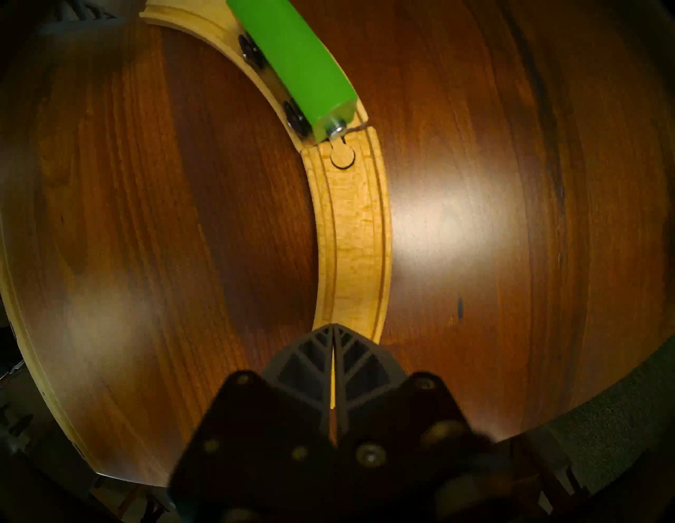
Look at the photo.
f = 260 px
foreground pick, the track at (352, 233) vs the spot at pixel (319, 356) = spot at pixel (319, 356)
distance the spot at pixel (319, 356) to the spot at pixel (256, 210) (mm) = 90
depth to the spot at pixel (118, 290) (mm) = 154
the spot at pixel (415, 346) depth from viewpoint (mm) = 161
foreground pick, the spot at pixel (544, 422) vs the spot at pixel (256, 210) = spot at pixel (256, 210)
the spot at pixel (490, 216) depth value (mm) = 144
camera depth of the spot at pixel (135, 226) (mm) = 146
